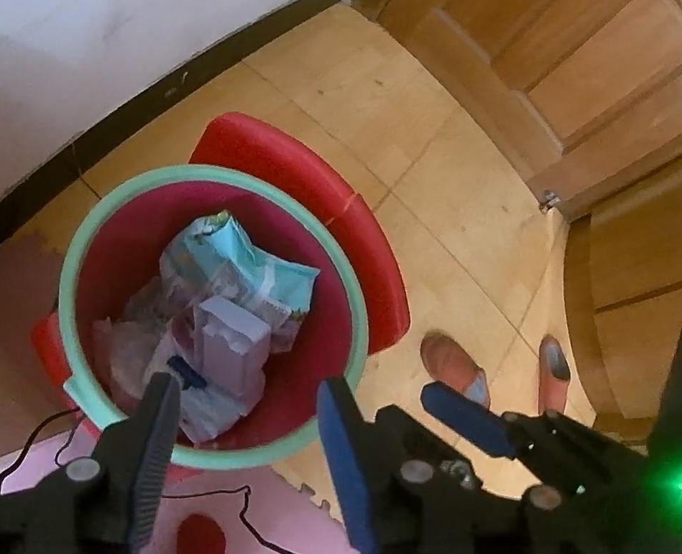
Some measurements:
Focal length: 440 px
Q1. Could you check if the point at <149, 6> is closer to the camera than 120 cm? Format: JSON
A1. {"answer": true}

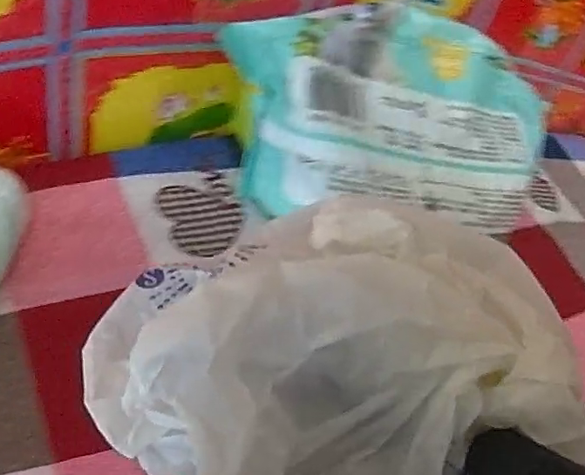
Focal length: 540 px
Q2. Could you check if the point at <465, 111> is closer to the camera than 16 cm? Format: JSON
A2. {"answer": false}

